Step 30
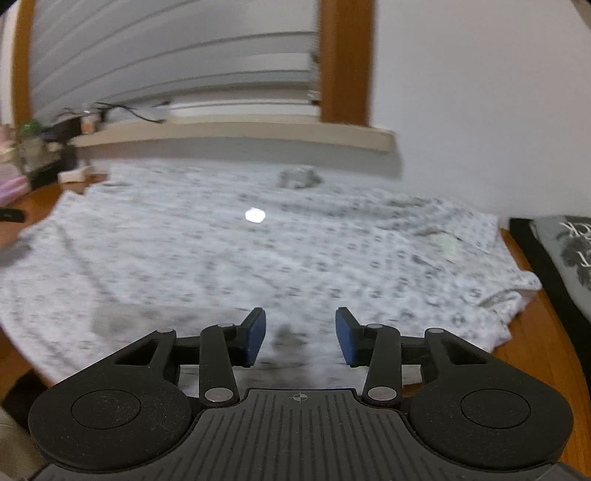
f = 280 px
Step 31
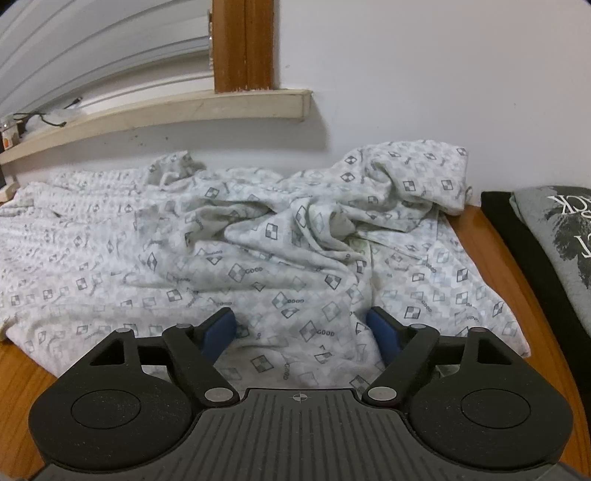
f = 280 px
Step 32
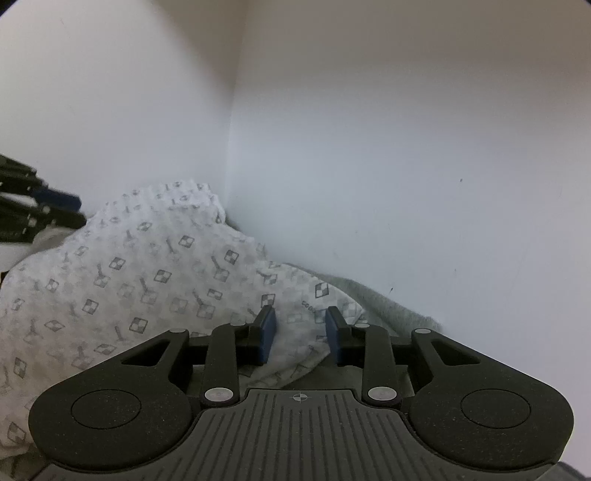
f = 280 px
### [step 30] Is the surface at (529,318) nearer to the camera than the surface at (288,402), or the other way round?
surface at (288,402)

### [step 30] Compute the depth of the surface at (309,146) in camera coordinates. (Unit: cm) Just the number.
41.9

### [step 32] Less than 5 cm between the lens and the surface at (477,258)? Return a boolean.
False

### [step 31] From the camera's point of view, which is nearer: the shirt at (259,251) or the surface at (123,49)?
shirt at (259,251)

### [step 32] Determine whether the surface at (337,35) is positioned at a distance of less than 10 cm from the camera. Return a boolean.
False

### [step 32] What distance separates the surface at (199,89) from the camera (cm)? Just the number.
31.4

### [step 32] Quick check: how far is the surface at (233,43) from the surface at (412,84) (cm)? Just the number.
29.4

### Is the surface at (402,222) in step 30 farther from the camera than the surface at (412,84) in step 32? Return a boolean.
True

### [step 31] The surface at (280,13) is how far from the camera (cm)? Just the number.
22.4

